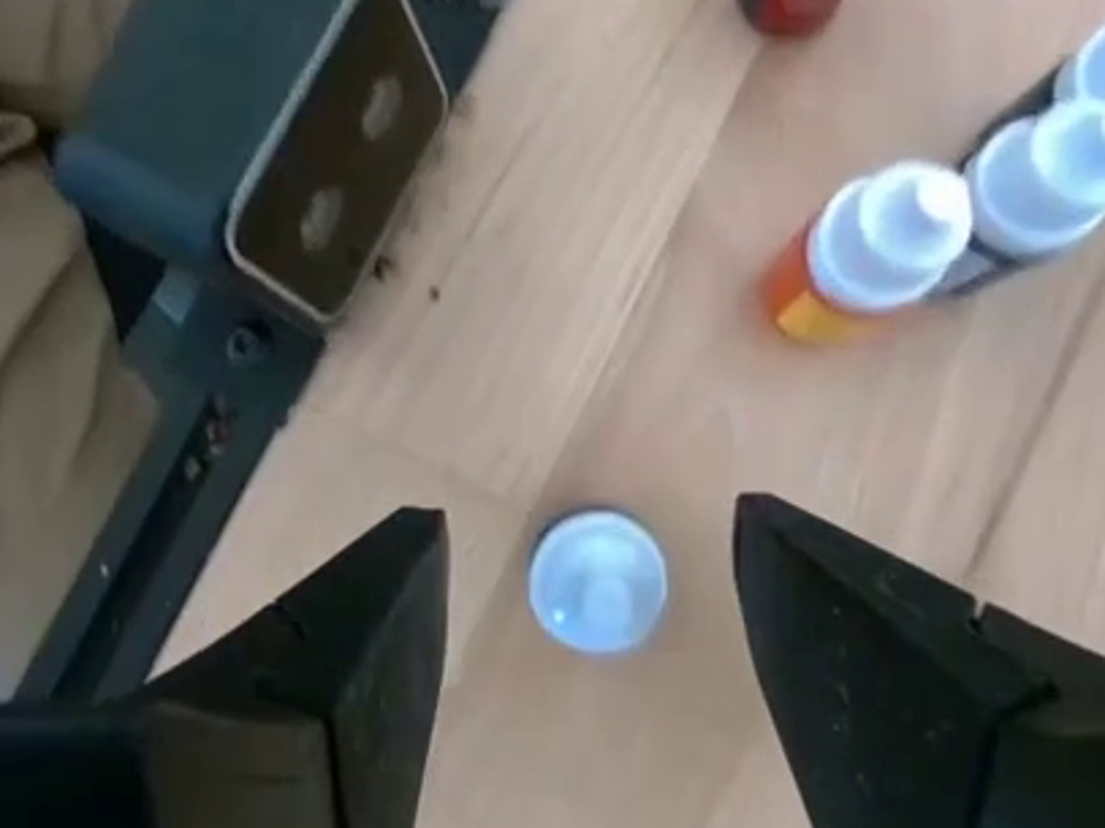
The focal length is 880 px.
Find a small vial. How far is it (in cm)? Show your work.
Location: (598, 571)
Edges: (598, 511), (598, 652)
Apparent size = 652 - 511 = 141 px
Actual size ~ 2.0 cm
Depth = focal length * actual size / apparent size = 880 * 2.0 / 141 = 12.5 cm
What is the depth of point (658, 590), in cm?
13.3
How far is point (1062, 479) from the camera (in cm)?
14.1
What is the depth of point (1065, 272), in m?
0.14
